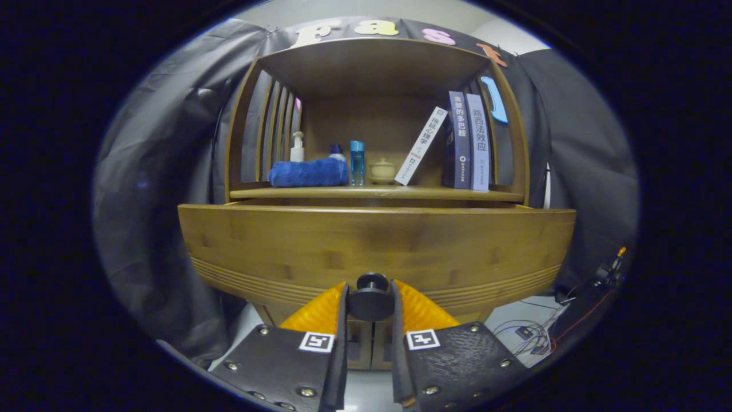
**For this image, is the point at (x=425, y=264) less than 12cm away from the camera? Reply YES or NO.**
NO

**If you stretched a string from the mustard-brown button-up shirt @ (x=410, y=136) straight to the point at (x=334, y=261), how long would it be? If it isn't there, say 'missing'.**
missing

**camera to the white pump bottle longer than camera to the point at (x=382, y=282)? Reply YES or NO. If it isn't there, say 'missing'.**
YES

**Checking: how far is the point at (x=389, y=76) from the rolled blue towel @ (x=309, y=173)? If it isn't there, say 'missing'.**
The estimated distance from the rolled blue towel @ (x=309, y=173) to the point at (x=389, y=76) is 40.4cm.

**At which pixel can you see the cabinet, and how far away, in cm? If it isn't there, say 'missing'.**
(x=374, y=114), 56.0cm

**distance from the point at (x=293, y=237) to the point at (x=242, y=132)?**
The point at (x=293, y=237) and the point at (x=242, y=132) are 29.9cm apart.

